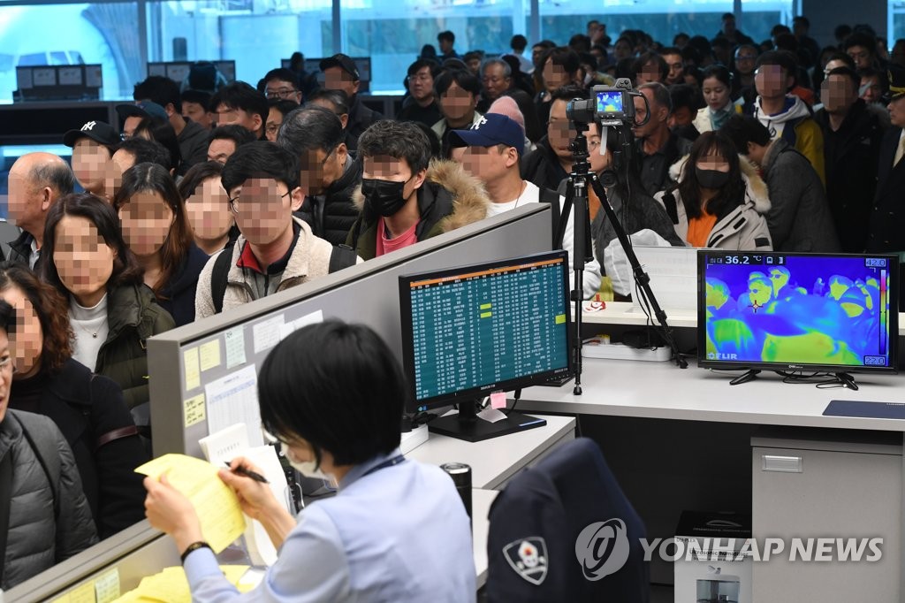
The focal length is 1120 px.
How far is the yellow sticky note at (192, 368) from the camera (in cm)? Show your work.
Edge pixels: (190, 348), (193, 389)
Actual span ≈ 7.7 cm
Span in the image = √((193 − 190)² + (389 − 348)²) = 41 px
Depth = focal length × actual span ÷ span in the image = 1120 × 7.7 ÷ 41 = 210.3 cm
